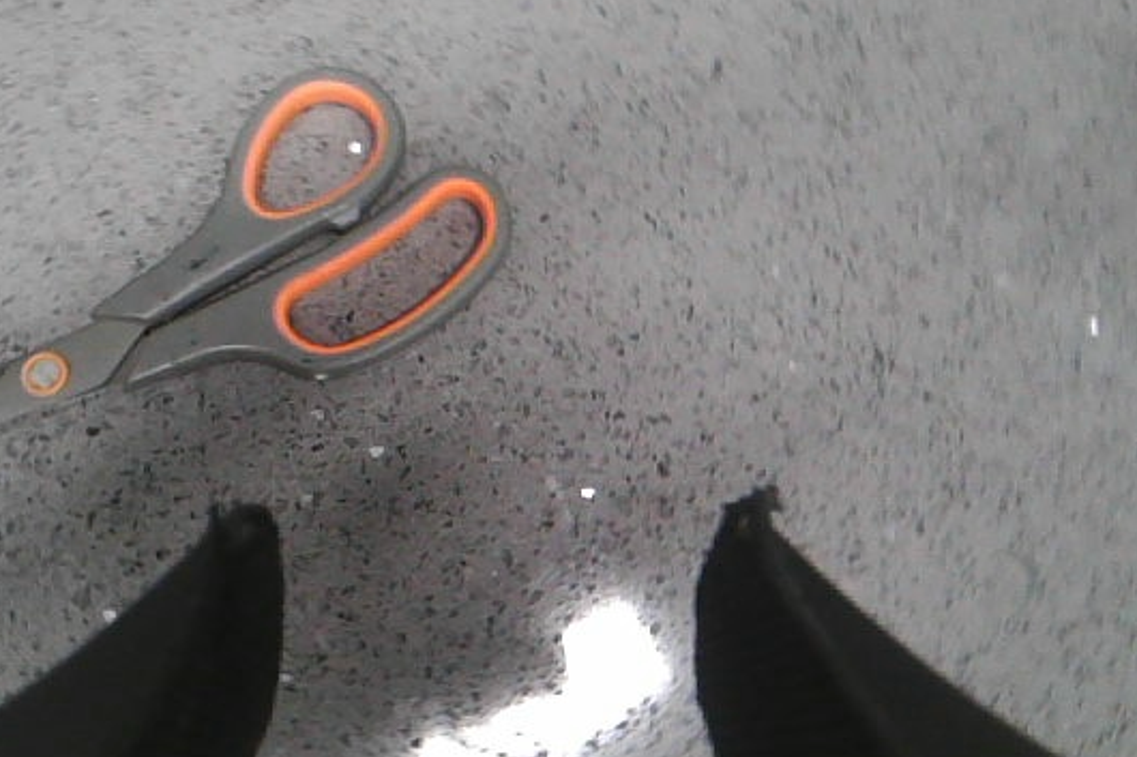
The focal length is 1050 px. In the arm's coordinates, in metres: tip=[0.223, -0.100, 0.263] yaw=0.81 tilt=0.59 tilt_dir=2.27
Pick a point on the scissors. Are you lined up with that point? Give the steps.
Scissors: at (275, 271)
Where the gripper would land: (429, 550)
Offset right in the picture: about -0.044 m
Offset up in the picture: about 0.070 m
Picture right, in the arm's axes = (cos(yaw), sin(yaw)) = (cos(0.81), sin(0.81)) = (0.689, 0.724)
Picture up, in the arm's axes = (-sin(yaw), cos(yaw)) = (-0.724, 0.689)
Move = offset right * picture right + offset up * picture up = -0.044 * (0.689, 0.724) + 0.070 * (-0.724, 0.689) = (-0.081, 0.016) m
Goal = tip + move = (0.223, -0.100) + (-0.081, 0.016) = (0.142, -0.084) m
Distance to move = sqrt((-0.081)^2 + 0.016^2) = 0.083 m
Lined up (within 0.02 m)? 0.083 >= 0.02, so no
